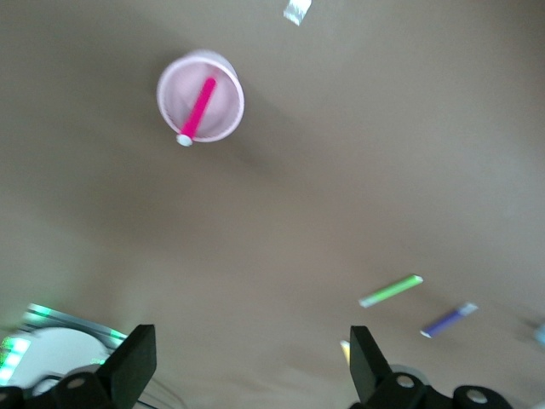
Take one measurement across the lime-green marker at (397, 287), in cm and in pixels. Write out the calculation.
True size ~ 13.5 cm
Opposite edges: (360, 304), (420, 277)
Size in pixels = sqrt((420 - 360)**2 + (304 - 277)**2) = 66 px
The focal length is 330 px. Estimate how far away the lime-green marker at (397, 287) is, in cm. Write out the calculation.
Depth = focal length * true size / size in pixels = 330 * 13.5 / 66 = 67.5 cm
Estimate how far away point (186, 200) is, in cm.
52.3
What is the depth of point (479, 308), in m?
0.755
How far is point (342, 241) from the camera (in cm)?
60.4
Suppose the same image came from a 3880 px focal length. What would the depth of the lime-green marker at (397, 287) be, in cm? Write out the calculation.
Depth = focal length * true size / size in pixels = 3880 * 13.5 / 66 = 793.6 cm
